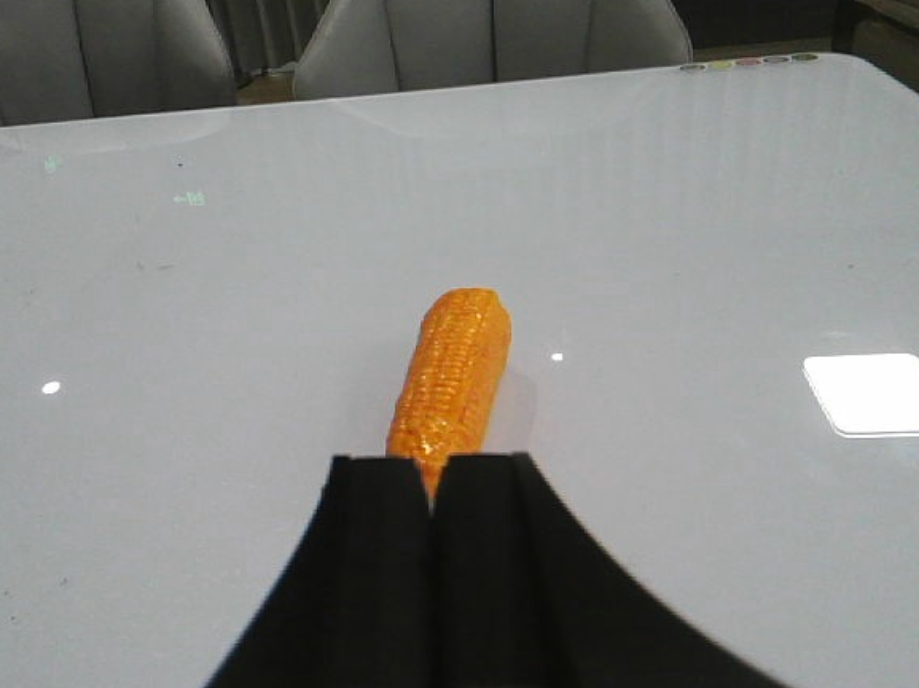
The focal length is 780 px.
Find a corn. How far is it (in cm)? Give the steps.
Pixel: (454, 368)
Endpoints: (406, 376), (494, 404)
Span in the image = √((494 − 406)² + (404 − 376)²) = 92 px
Real span ≈ 4.2 cm
Distance from the camera = focal length × real span ÷ span in the image = 780 × 4.2 ÷ 92 = 35.6 cm
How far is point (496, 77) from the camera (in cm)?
103.6
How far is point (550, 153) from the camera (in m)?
0.686
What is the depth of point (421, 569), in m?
0.090
